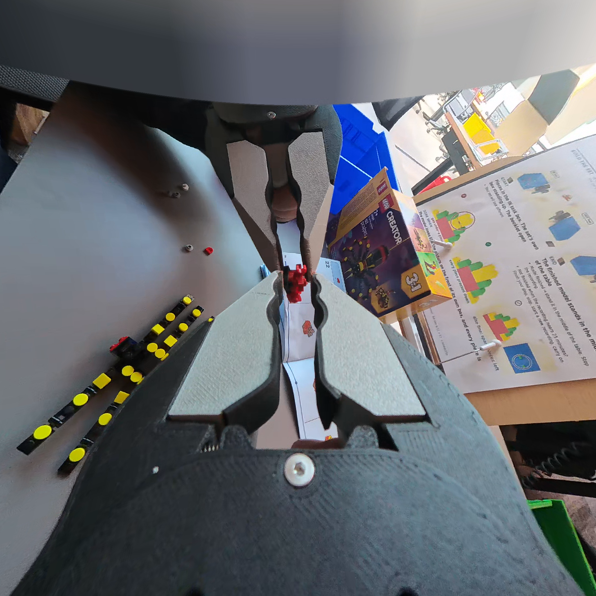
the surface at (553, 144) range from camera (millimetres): 2441
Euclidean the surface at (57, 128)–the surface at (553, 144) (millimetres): 3751
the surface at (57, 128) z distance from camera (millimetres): 267
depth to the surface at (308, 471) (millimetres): 51
